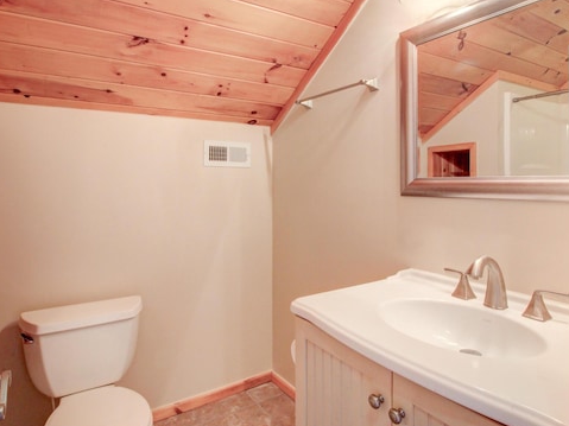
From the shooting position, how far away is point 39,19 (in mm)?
1313

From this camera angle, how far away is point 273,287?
7.70 feet

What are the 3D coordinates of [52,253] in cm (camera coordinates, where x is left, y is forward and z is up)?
(111, 167, -19)

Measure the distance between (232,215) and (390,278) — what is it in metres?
1.07

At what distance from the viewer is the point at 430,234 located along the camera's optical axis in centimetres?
141

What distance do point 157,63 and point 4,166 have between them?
83 centimetres

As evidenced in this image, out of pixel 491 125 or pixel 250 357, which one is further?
pixel 250 357

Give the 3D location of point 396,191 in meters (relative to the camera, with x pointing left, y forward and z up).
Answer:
(-0.47, 1.53, 0.09)

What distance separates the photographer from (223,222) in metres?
2.15

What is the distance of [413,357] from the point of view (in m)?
0.80

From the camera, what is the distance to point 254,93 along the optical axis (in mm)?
1972

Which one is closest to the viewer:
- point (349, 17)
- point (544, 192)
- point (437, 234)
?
point (544, 192)

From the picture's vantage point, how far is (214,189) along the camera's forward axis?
2.10 metres

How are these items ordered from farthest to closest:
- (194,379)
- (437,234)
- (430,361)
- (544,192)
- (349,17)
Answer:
(194,379) → (349,17) → (437,234) → (544,192) → (430,361)

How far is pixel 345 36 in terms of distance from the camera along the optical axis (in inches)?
68.3

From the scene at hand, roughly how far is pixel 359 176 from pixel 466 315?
763 mm

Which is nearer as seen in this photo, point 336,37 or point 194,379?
point 336,37

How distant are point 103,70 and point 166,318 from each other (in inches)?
52.1

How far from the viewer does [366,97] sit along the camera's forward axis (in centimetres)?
163

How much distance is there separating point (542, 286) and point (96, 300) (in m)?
1.85

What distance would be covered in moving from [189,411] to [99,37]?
6.50 ft

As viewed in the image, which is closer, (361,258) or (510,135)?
(510,135)

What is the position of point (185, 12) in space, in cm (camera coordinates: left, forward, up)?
(41, 146, 84)
